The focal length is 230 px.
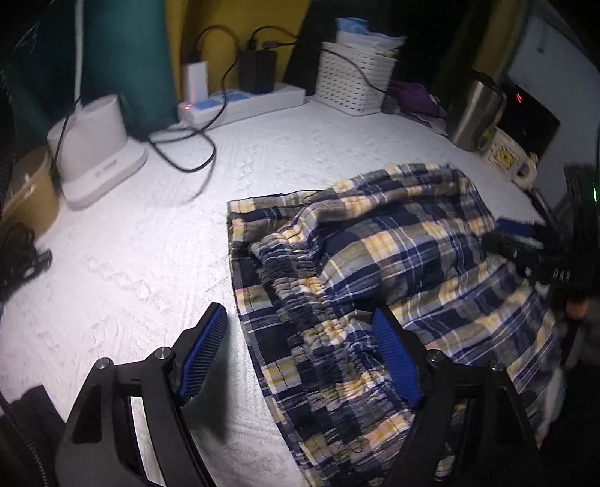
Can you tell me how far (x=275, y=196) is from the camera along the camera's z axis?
0.527 ft

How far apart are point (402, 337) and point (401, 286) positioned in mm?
41

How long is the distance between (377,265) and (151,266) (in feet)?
0.443

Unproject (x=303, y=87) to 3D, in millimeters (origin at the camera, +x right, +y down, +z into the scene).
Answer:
(9, -275, 322)

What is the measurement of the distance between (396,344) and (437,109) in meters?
0.498

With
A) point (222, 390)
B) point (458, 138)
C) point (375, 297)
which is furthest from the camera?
point (458, 138)

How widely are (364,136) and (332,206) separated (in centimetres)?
20.0

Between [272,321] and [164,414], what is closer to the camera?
[164,414]

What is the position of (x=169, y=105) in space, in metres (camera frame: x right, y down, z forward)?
(-0.158, -0.175, 0.207)

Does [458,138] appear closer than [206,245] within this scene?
No

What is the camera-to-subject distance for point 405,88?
34.4 centimetres

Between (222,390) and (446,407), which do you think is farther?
(222,390)

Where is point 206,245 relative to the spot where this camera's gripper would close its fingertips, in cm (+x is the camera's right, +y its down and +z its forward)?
(-5.9, -3.7, 1.0)

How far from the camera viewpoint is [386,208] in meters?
0.144

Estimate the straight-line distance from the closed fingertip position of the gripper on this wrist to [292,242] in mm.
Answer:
38

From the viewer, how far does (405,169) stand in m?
0.160

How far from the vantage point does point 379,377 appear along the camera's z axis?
0.321ft

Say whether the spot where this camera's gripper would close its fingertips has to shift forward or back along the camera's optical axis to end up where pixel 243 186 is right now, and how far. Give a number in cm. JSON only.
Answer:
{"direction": "forward", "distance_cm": 5.0}

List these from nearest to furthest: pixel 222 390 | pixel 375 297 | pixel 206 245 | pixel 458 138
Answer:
pixel 222 390 < pixel 375 297 < pixel 206 245 < pixel 458 138

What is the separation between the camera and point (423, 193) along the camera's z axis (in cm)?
15.7

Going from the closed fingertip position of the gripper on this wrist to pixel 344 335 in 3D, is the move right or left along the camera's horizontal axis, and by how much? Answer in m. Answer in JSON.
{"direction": "right", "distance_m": 0.024}

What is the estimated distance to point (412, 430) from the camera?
0.043 m

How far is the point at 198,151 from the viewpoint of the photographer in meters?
0.205

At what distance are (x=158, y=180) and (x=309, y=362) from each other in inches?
7.48

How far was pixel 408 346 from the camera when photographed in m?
0.077

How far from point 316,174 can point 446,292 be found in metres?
0.148

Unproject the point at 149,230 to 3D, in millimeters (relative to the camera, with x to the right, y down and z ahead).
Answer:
(-107, -13, 140)
